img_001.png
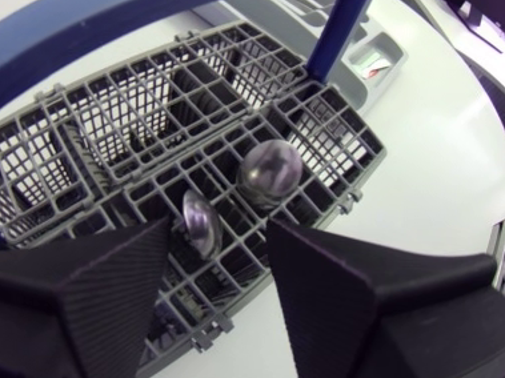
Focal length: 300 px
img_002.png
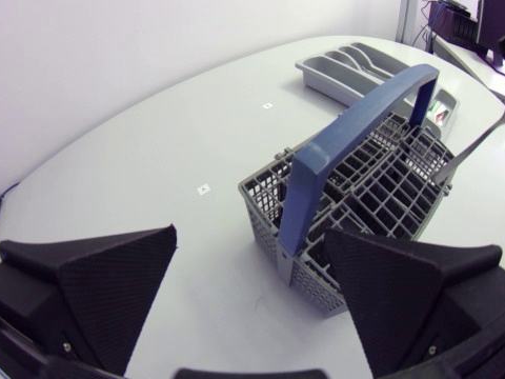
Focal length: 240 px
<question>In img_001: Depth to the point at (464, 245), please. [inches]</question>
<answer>13.6 inches</answer>
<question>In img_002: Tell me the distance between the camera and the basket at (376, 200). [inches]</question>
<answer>7.3 inches</answer>
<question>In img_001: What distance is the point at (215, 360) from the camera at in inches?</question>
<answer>8.4 inches</answer>
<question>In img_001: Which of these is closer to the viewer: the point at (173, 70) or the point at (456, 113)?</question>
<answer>the point at (173, 70)</answer>
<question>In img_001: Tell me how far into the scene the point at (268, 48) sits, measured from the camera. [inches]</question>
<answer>7.8 inches</answer>
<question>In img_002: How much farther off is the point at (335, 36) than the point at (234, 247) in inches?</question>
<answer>16.7 inches</answer>
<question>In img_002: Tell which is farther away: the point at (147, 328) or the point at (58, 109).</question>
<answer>the point at (58, 109)</answer>
